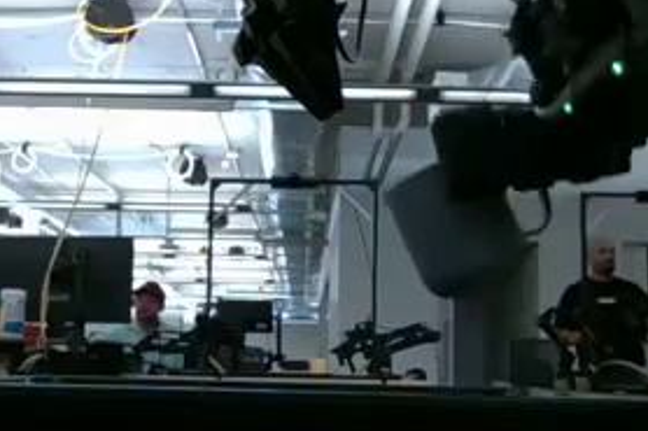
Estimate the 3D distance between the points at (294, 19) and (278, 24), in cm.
7.2
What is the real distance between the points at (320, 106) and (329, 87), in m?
0.040
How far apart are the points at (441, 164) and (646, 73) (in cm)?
14.7
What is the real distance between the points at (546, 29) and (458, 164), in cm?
10.3
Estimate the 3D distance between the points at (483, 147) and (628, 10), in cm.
12.0
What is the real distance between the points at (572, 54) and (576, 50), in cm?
2.5
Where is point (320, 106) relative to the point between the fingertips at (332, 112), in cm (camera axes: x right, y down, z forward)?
-0.9, -0.9, 1.3
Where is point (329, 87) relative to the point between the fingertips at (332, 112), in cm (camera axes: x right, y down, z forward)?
-0.3, -1.4, -2.6
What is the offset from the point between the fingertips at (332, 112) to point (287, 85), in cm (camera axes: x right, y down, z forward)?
-3.6, -2.5, 0.8
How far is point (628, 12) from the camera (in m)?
0.395
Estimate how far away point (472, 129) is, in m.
0.491
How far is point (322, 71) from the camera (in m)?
0.582
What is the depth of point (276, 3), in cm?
52.5
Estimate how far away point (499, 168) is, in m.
0.487
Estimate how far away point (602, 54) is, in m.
0.412
